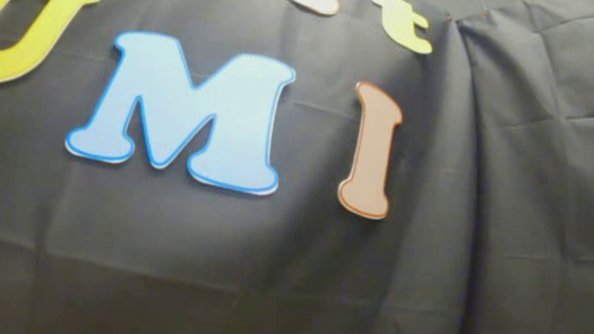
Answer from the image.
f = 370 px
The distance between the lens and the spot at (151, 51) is 69.9 centimetres.
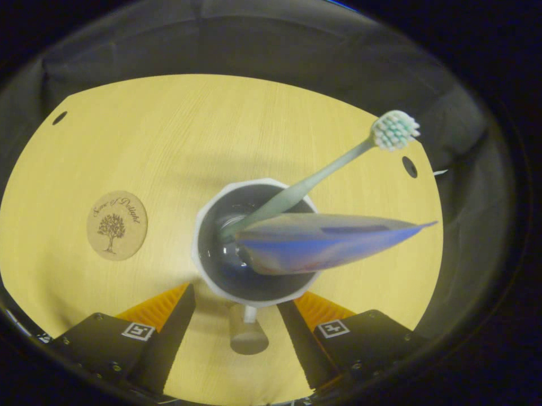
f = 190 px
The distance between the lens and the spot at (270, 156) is 22.1 centimetres.
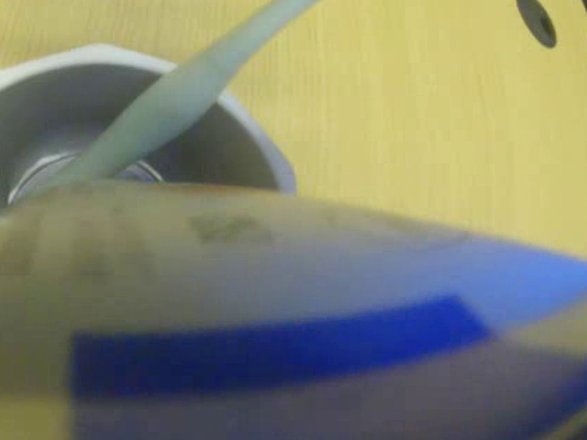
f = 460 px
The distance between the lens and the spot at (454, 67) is 24.8 centimetres.
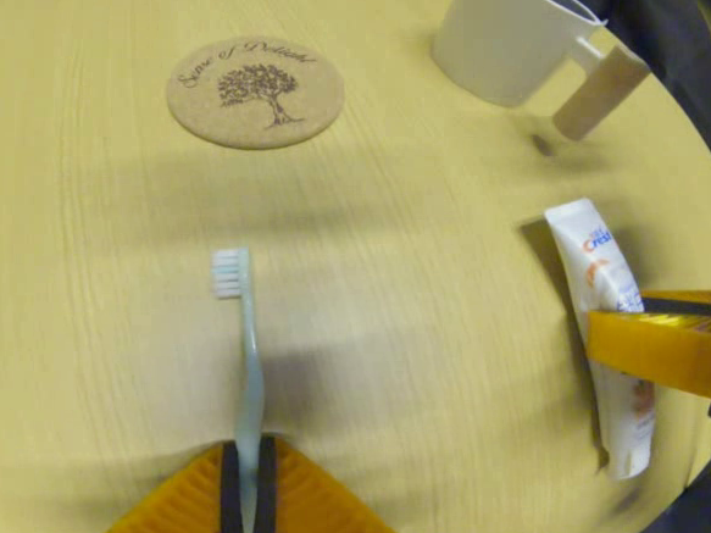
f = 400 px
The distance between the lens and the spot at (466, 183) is 20.3 centimetres.
